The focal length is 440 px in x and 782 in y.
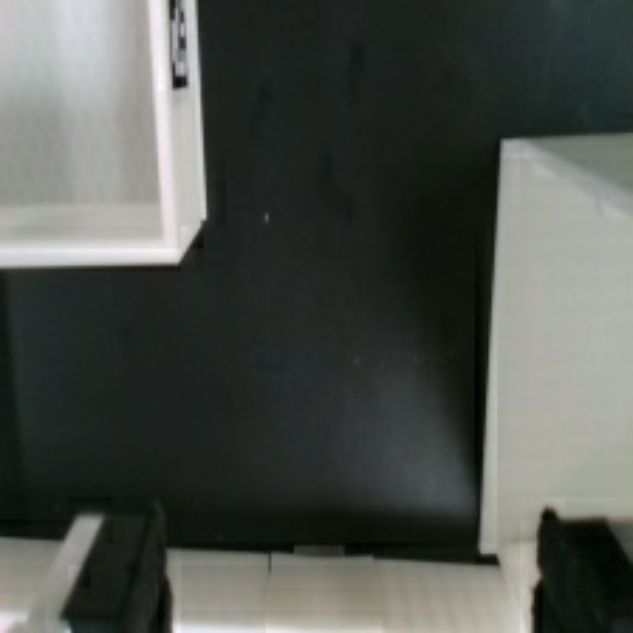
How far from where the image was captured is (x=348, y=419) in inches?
8.28

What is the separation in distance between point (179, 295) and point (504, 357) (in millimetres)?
148

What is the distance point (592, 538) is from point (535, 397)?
0.142 meters

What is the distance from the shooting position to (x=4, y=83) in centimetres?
17.9

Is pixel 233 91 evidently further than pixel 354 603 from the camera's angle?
No

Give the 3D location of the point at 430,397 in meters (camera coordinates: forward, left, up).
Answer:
(0.209, -0.052, -0.023)

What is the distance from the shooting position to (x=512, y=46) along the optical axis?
18.2 centimetres

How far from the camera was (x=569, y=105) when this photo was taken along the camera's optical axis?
0.187 metres

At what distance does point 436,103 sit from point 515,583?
136mm

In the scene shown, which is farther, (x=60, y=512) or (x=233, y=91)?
(x=60, y=512)

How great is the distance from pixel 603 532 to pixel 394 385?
5.12 inches

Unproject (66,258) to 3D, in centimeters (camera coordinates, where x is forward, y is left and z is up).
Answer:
(14.8, 8.4, 1.0)

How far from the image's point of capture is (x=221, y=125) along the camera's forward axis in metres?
0.185

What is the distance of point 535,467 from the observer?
216mm

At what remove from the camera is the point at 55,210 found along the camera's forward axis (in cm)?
18.4

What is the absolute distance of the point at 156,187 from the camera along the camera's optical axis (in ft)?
0.614

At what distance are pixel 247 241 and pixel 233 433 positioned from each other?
53 mm

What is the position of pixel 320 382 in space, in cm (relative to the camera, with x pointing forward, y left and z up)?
(20.7, 0.0, -1.9)

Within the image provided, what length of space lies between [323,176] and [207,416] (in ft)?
0.271

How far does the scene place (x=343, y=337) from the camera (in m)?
0.203

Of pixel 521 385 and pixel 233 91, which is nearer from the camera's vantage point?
pixel 233 91
